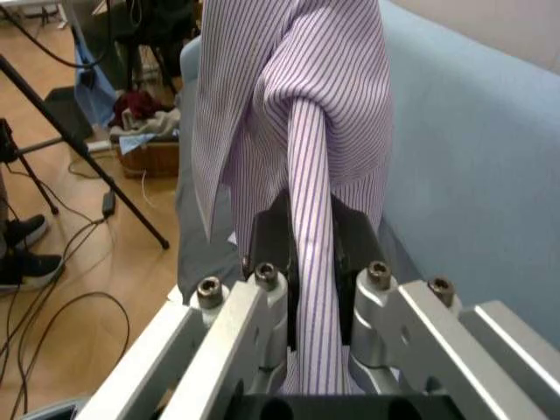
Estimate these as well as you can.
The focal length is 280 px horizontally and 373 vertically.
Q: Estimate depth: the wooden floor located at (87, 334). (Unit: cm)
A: 110.6 cm or so.
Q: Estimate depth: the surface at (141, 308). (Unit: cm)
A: 116.8 cm or so.
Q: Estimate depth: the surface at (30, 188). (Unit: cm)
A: 161.5 cm or so.
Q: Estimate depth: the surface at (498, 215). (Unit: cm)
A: 53.6 cm or so.
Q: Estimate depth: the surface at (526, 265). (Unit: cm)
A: 49.7 cm or so.
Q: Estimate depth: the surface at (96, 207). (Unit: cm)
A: 152.1 cm or so.
